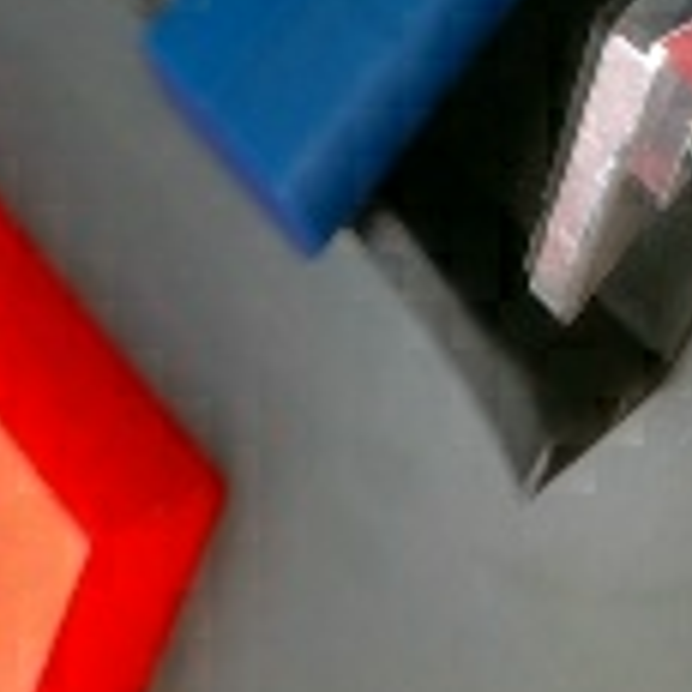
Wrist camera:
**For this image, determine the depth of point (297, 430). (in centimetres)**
22.7

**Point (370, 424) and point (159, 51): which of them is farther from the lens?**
point (370, 424)

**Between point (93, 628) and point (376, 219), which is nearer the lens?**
point (376, 219)

